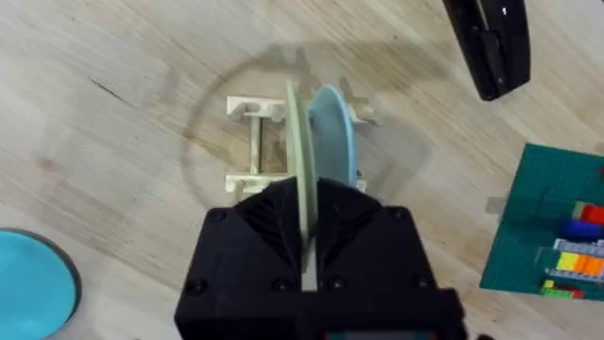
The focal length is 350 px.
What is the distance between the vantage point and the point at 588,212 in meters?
0.342

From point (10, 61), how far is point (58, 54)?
37 millimetres

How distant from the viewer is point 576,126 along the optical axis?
341 millimetres

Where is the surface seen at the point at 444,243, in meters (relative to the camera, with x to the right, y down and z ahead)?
(0.142, 0.081, 0.357)

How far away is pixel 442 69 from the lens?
31.3cm

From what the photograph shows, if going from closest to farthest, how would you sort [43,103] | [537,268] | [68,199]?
[43,103], [68,199], [537,268]

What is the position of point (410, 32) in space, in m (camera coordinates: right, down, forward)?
(0.091, -0.116, 0.302)

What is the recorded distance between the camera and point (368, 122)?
1.035 ft

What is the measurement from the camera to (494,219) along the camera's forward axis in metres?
0.356

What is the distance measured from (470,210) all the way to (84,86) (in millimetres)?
373

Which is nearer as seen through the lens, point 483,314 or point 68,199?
point 68,199

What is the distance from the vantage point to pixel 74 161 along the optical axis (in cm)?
29.9

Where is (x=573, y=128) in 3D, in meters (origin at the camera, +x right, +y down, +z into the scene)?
(0.265, -0.036, 0.341)

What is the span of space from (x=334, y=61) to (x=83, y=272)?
30.3 centimetres

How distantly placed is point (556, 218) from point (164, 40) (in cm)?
41.6

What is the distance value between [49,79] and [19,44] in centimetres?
3.2

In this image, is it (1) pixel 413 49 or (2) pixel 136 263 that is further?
(2) pixel 136 263

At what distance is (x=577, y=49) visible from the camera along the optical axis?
1.056ft

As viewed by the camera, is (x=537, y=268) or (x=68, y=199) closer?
(x=68, y=199)

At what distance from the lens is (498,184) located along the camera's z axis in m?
0.347

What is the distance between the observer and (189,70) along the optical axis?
0.952 ft

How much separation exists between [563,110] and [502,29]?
0.124m

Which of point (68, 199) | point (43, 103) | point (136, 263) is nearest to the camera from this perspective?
point (43, 103)
